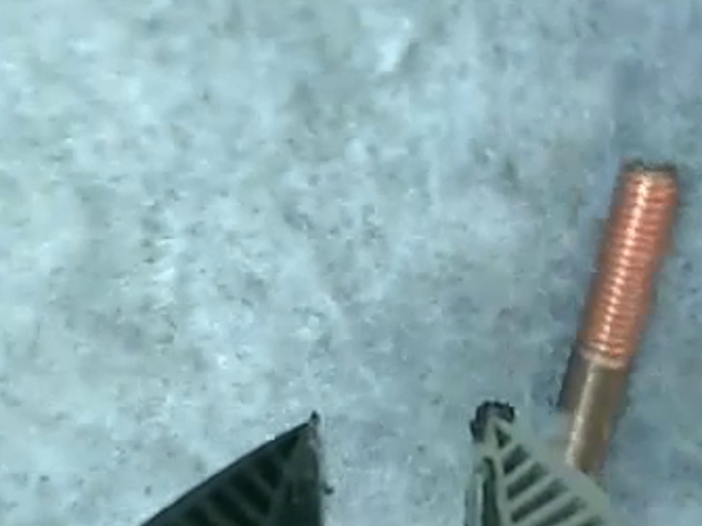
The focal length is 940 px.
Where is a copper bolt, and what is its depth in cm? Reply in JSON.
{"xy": [642, 212], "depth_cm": 14.0}
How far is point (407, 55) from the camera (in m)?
0.126
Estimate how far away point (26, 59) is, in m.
0.121
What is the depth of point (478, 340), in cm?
15.1
